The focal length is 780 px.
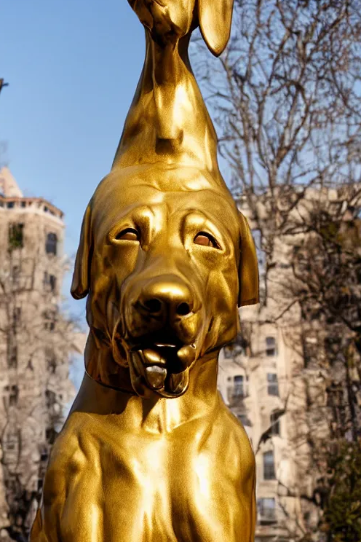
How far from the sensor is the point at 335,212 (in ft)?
38.3

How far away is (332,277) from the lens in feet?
37.3

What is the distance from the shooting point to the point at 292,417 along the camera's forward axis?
10908 mm

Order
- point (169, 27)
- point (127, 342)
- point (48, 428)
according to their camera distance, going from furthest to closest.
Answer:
point (48, 428)
point (169, 27)
point (127, 342)

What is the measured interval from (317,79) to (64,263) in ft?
20.7

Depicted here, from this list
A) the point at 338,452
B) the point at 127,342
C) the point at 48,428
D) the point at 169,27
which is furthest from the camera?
the point at 48,428

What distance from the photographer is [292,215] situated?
11921 millimetres

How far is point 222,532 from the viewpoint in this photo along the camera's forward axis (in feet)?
5.45

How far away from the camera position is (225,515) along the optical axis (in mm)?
1687

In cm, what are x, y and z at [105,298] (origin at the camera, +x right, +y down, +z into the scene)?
(-17, 6, 171)

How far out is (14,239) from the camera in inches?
607

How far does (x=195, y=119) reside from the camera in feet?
6.41

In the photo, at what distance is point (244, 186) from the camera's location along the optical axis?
11.9m

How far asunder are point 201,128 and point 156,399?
695 mm

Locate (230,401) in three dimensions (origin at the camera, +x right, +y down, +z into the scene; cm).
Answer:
(71, 186, 1105)

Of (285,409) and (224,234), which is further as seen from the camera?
(285,409)

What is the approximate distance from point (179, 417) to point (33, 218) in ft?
45.7

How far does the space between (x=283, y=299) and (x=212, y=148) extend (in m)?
9.65

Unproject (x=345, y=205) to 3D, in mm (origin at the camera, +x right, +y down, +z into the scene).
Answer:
(2504, -1001, 11822)

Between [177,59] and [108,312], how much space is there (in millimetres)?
666

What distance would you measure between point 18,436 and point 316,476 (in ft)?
18.7

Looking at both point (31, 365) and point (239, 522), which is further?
point (31, 365)

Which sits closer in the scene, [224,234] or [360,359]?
[224,234]
